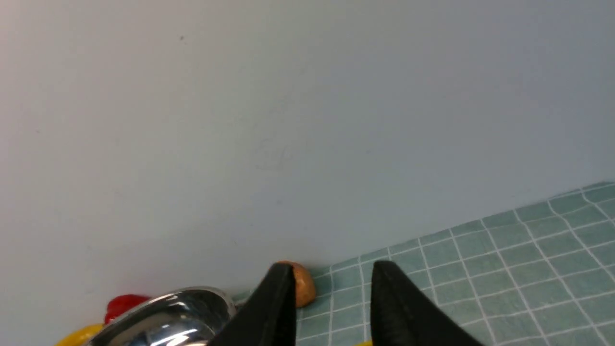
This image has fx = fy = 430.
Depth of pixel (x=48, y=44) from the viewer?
about 0.58 m
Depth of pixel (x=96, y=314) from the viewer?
about 0.78 m
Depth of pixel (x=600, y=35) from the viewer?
about 0.53 m
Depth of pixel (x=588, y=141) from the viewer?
about 0.59 m
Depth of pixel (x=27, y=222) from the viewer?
about 0.71 m
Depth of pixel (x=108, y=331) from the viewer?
about 0.64 m
